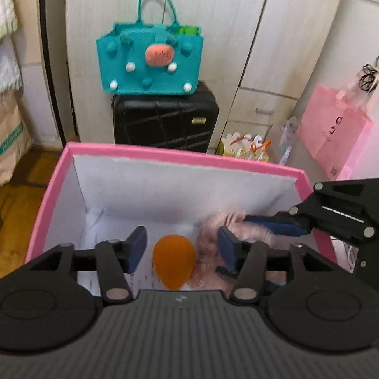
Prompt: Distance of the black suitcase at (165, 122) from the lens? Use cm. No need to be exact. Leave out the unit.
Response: 69

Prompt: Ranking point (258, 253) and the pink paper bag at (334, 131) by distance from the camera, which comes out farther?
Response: pink paper bag at (334, 131)

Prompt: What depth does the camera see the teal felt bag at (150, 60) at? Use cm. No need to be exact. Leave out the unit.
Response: 51

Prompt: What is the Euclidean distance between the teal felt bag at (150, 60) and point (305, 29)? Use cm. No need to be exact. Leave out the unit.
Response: 68

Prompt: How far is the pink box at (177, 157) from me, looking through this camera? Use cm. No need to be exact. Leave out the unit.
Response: 16

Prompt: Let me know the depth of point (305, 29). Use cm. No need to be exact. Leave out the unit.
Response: 62

